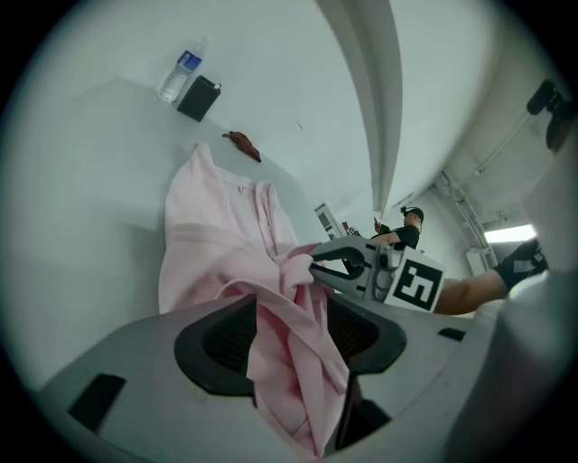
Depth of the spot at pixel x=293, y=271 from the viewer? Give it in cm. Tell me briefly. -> The estimated depth of the spot at pixel x=293, y=271 from the camera is 19.2cm.
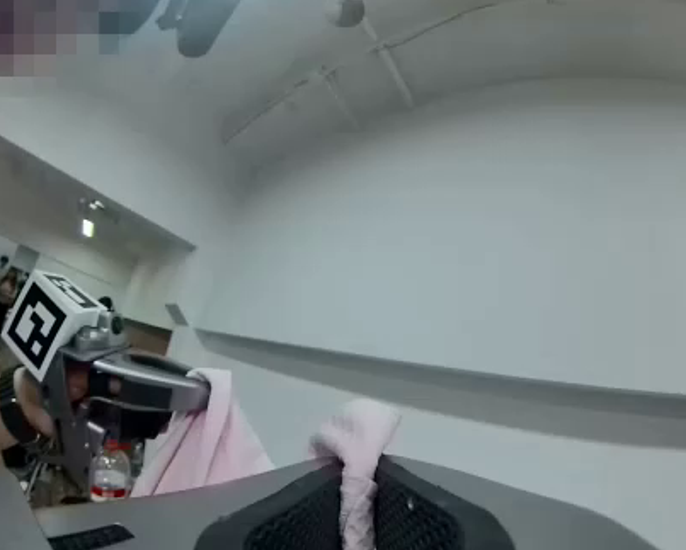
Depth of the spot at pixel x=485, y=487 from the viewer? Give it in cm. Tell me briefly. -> The estimated depth of the spot at pixel x=485, y=487 from the camera is 5.8cm.
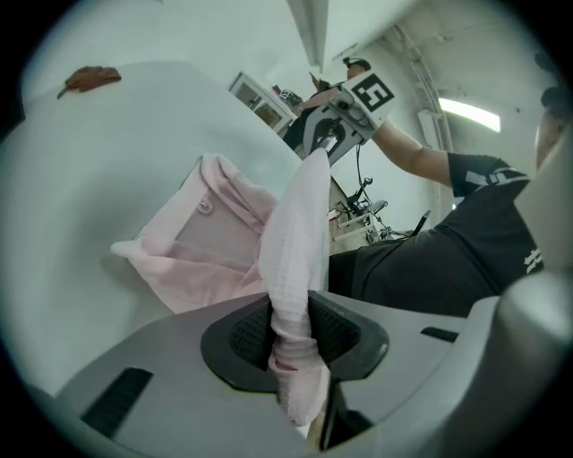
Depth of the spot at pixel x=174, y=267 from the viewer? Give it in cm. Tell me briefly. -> The estimated depth of the spot at pixel x=174, y=267 from the camera is 14.7cm.
